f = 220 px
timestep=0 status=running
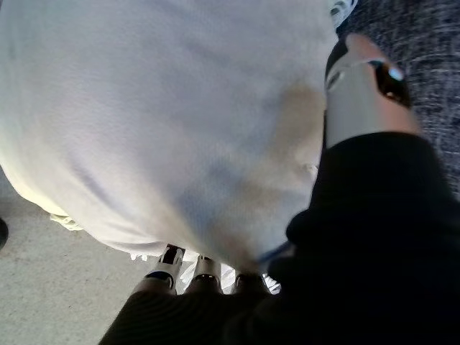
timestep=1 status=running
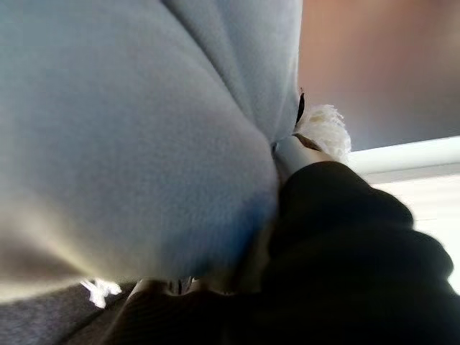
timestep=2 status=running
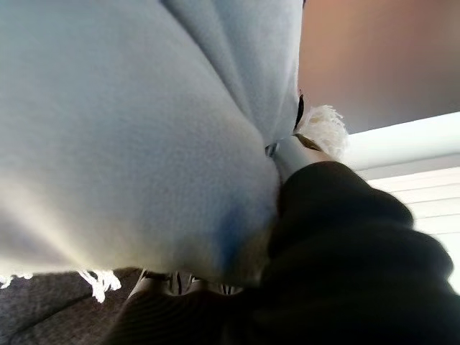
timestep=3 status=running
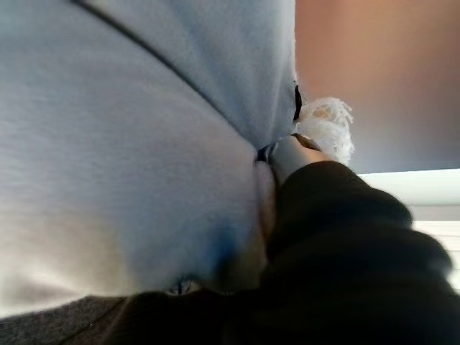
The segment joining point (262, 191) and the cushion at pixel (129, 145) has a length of 4.3 centimeters.
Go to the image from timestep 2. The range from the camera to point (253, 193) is 6.8 centimeters.
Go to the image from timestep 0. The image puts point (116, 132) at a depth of 10.6 centimeters.
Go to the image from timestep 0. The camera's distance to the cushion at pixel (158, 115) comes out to 10.5 centimeters.
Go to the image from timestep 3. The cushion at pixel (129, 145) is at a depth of 5.9 centimeters.
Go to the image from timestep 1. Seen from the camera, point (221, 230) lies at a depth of 6.4 centimeters.
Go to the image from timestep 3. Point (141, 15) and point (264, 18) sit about 4.2 centimeters from each other.
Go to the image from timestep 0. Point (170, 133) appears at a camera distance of 10.6 centimeters.
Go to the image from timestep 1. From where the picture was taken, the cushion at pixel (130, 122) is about 5.5 centimeters away.
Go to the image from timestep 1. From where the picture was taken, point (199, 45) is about 7.1 centimeters away.
